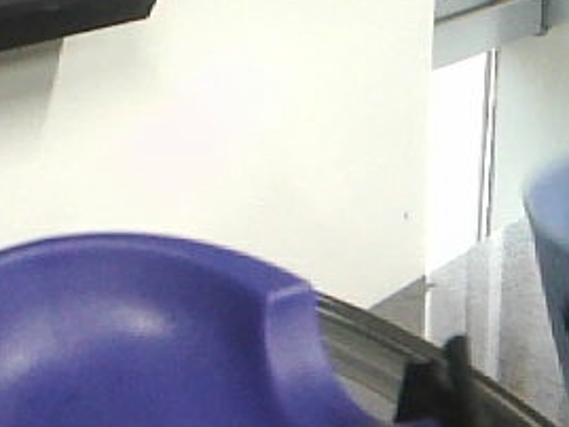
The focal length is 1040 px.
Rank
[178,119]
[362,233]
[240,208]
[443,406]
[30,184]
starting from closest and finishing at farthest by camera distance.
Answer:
1. [443,406]
2. [30,184]
3. [178,119]
4. [240,208]
5. [362,233]

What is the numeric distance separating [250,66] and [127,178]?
0.398 ft

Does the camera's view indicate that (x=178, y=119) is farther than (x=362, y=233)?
No

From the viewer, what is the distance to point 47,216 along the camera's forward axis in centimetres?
58.2

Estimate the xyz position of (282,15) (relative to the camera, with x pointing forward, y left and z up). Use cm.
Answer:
(69.6, 0.1, 13.2)

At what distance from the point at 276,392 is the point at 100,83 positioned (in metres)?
0.484

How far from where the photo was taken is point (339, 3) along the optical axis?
743 mm

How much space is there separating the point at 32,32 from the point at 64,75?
0.341ft

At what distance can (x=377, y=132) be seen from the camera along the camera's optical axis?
82.6 cm

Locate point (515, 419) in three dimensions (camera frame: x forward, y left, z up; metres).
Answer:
(0.111, -0.023, -0.020)

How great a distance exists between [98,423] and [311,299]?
31 mm

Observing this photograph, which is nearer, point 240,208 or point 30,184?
point 30,184

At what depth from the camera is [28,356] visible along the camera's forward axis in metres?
0.122

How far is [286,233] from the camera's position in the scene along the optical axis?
76.5 cm

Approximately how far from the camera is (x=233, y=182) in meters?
0.703

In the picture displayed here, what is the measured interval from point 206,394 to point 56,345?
19 millimetres

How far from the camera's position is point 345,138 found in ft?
2.606

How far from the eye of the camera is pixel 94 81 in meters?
0.581

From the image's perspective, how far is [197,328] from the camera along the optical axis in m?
0.129

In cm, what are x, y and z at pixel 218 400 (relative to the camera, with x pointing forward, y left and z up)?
(12.3, 0.8, -2.2)

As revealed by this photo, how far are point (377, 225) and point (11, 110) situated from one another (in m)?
0.391

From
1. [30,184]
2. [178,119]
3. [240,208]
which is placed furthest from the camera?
[240,208]

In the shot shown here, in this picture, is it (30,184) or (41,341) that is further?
(30,184)
